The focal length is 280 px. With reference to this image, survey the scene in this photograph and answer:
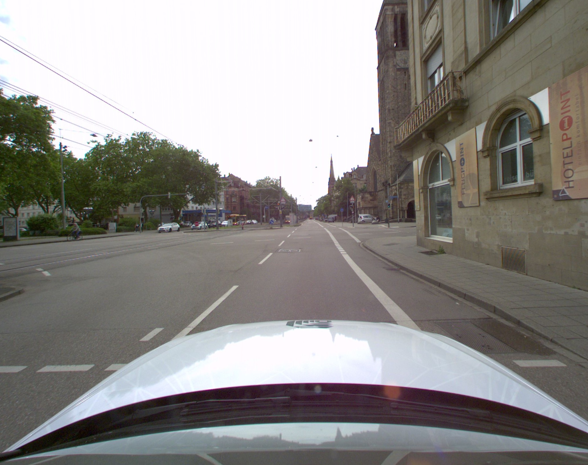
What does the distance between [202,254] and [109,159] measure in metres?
62.2

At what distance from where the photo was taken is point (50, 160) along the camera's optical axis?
32628 millimetres

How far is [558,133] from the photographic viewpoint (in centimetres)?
491

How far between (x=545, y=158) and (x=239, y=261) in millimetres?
8939

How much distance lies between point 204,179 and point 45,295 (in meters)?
66.7

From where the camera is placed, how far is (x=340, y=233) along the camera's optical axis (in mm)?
24510

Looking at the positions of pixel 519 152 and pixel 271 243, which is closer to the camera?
pixel 519 152

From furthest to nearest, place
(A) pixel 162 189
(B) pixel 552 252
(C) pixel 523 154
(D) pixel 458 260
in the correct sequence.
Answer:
1. (A) pixel 162 189
2. (D) pixel 458 260
3. (C) pixel 523 154
4. (B) pixel 552 252

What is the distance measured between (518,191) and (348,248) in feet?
27.7

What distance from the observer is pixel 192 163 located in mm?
59475

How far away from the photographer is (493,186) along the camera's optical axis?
7.02 m

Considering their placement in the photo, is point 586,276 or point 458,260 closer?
point 586,276

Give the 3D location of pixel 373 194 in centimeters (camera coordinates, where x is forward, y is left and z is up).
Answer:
(6121, -1805, 859)

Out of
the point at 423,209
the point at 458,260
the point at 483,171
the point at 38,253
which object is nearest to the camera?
the point at 483,171

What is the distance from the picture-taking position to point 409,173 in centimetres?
4600

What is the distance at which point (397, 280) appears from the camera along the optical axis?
22.2 ft

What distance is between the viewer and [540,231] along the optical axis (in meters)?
5.57

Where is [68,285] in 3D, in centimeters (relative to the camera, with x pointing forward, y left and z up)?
(730, 565, -128)

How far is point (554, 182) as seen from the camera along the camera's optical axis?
5.11 meters

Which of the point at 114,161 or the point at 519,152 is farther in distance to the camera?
the point at 114,161

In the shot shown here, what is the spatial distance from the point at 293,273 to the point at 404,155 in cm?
859

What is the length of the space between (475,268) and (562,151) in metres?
3.30

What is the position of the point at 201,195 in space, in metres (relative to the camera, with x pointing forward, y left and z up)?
(67.04, 22.12, 8.78)
